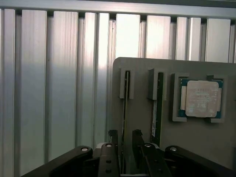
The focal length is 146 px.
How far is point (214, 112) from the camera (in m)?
0.17
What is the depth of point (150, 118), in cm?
18.1
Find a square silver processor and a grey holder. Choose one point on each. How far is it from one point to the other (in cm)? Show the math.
Square silver processor: pixel (201, 98), depth ≈ 16.9 cm
Grey holder: pixel (142, 125), depth ≈ 18.1 cm
Offset in the image plane ≈ 7.6 cm
Depth offset = 18.1 - 16.9 = 1.2 cm
Distance = sqrt(offset in the image plane^2 + depth offset^2) = sqrt(7.6^2 + 1.2^2) = 7.7 cm
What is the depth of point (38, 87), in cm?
18.5
